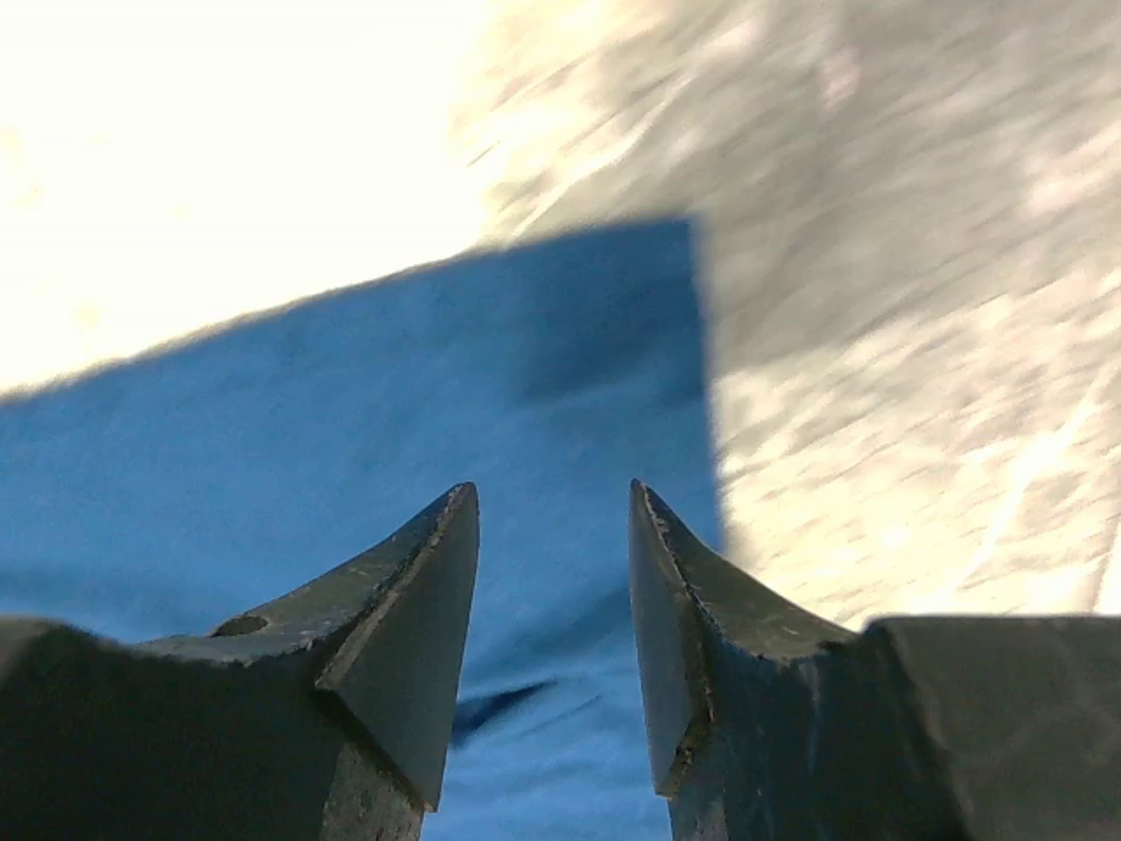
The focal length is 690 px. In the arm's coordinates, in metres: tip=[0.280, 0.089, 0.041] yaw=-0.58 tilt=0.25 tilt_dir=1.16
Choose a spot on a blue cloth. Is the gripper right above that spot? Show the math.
Blue cloth: pixel (188, 482)
Where the gripper would land: (560, 418)
Error right in the image ≈ -0.104 m
Error up in the image ≈ -0.024 m
Image right, in the arm's axes = (cos(yaw), sin(yaw)) = (cos(-0.58), sin(-0.58)) = (0.836, -0.548)
Image up, in the arm's axes = (-sin(yaw), cos(yaw)) = (0.548, 0.836)
Move = error right * image right + error up * image up = -0.104 * (0.836, -0.548) + (-0.024) * (0.548, 0.836) = (-0.100, 0.037) m
Goal = tip + move = (0.280, 0.089) + (-0.100, 0.037) = (0.180, 0.126) m
Length of the move = sqrt((-0.100)^2 + 0.037^2) = 0.107 m
Lined up (within 0.02 m)? 0.107 >= 0.02, so no
